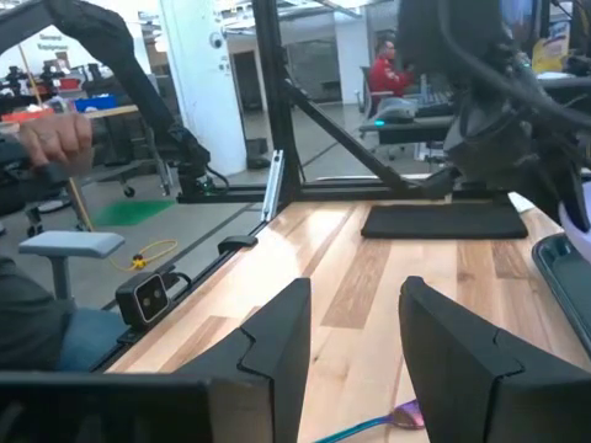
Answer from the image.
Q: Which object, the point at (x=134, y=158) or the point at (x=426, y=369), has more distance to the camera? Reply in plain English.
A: It's the point at (x=134, y=158).
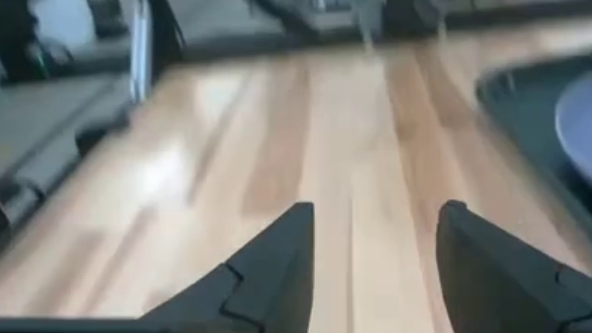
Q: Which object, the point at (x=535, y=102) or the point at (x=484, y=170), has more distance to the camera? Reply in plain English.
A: It's the point at (x=535, y=102).
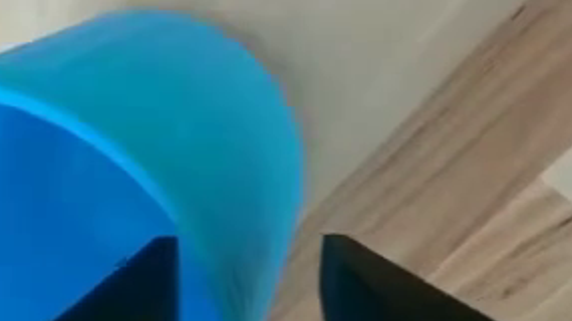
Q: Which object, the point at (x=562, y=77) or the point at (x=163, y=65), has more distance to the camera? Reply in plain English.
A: It's the point at (x=562, y=77).
